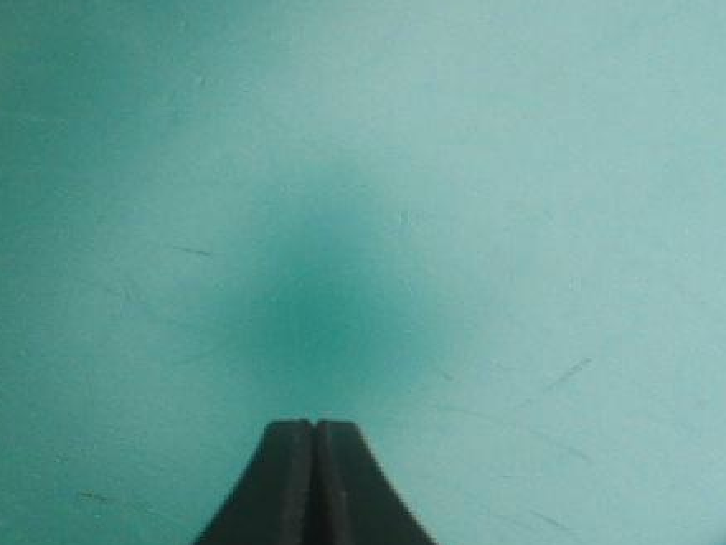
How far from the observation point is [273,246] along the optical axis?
22.6cm

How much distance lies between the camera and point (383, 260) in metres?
0.229

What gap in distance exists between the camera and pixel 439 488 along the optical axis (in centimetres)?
23.8

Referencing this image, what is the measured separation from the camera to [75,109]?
21.7 centimetres

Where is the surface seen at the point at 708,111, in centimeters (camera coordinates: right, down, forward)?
(9.3, -4.4, 23.1)

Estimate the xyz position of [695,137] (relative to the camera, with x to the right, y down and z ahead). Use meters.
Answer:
(0.090, -0.037, 0.231)

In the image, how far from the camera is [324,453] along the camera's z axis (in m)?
0.105

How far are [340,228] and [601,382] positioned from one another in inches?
3.37

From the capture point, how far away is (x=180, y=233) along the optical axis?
0.224 m

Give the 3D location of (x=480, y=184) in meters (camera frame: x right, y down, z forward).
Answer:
(0.032, -0.024, 0.228)

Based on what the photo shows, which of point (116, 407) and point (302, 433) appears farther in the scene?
point (116, 407)

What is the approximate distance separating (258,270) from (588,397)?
100 millimetres

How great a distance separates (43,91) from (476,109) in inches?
4.63

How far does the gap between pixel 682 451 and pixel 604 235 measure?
66 millimetres

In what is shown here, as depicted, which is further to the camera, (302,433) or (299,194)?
(299,194)

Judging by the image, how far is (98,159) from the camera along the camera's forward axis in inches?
8.64

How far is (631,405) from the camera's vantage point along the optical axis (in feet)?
0.783

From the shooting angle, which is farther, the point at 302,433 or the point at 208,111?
the point at 208,111

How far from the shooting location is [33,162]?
0.218 m

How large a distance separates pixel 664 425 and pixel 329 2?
15.1 cm
